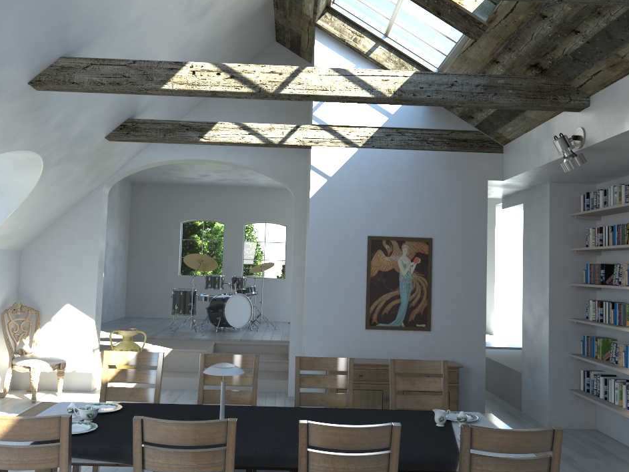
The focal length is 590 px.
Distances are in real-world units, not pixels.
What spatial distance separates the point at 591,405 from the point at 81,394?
6.15 metres

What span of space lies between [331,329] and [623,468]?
10.0 feet

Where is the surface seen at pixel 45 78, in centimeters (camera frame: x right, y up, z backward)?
(-216, 126, -470)

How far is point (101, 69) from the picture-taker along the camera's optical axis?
4.71 meters

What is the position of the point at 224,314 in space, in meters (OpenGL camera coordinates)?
(-1.60, -1.38, -10.50)

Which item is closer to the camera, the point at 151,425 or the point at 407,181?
the point at 151,425

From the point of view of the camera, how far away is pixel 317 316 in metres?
6.64

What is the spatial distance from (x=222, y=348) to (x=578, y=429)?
5232mm

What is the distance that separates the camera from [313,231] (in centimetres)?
669

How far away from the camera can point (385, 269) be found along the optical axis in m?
6.70

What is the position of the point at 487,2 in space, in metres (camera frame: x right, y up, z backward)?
(1.39, 1.88, -4.75)

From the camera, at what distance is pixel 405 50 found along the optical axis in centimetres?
668

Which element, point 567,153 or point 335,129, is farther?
point 335,129

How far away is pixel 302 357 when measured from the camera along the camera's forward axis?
467 centimetres

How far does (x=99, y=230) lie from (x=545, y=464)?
6.54 metres

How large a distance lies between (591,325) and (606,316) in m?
0.61

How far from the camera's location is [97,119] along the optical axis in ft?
20.2

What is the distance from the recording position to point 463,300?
672cm

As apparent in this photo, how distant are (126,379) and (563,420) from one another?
15.9ft

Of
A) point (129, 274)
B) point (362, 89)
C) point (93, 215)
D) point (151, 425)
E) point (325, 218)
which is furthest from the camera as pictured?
point (129, 274)

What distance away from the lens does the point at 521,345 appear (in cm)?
1009

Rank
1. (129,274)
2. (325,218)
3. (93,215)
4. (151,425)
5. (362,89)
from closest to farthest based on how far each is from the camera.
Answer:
1. (151,425)
2. (362,89)
3. (325,218)
4. (93,215)
5. (129,274)

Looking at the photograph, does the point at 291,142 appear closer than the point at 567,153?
No
